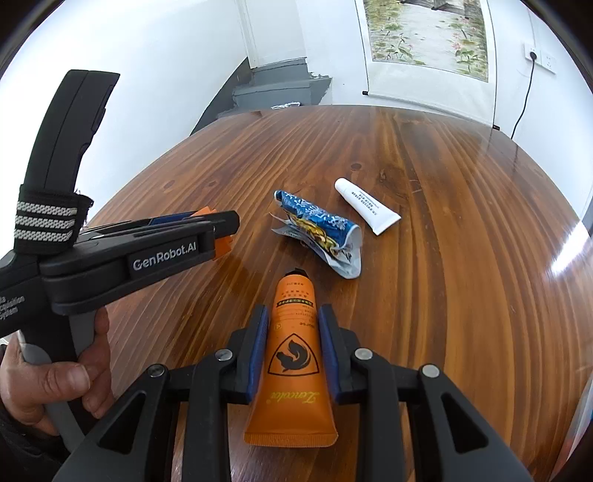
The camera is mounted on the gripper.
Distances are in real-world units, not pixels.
Pixel (114, 244) and pixel (400, 185) sit about 26.7 cm from each other.
Between pixel (355, 149) and pixel (185, 77), the object deeper in the scene is pixel (185, 77).
The estimated depth of pixel (171, 300) from the camera is 17.9 cm.
Looking through the camera, pixel (326, 119) is about 46.0 cm away.
Of the two, pixel (114, 244) and pixel (400, 185), the one nearest the camera is pixel (114, 244).
